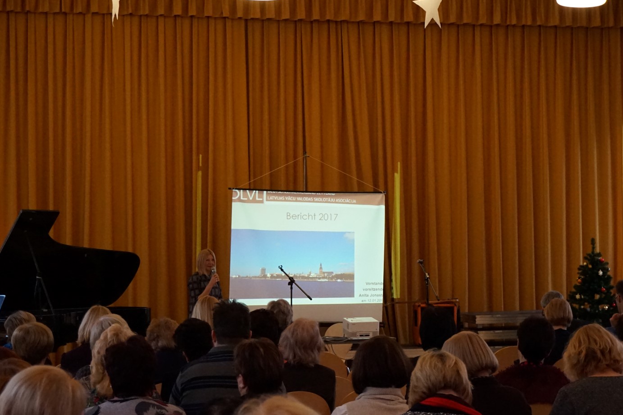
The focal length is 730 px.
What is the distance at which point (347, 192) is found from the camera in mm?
8585

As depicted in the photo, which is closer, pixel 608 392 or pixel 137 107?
pixel 608 392

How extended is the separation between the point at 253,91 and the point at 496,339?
167 inches

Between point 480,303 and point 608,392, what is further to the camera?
point 480,303

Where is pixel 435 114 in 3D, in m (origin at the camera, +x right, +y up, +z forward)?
(1.61, 1.21, 9.54)

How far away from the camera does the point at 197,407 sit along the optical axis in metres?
3.20

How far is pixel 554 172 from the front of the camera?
9.73 m

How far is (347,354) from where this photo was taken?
6879 millimetres

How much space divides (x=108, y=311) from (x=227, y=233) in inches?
164

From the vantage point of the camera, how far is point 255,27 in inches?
361

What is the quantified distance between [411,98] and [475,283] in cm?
252

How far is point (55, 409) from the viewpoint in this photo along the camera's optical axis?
1919mm

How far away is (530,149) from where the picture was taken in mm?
9654

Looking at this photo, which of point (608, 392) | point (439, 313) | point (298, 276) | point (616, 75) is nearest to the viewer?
point (608, 392)

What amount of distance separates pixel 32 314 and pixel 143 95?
4.10m

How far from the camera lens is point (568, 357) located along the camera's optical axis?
10.2ft

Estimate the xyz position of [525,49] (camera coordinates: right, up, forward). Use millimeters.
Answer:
(2857, 2106, 9770)

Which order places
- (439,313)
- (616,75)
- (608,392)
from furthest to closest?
(616,75) → (439,313) → (608,392)

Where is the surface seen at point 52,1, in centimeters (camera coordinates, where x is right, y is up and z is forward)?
(-302, 241, 859)

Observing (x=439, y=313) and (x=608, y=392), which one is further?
(x=439, y=313)

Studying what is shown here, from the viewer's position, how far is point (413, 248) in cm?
937

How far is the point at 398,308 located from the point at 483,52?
3559 millimetres

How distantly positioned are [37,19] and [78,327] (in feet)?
14.0
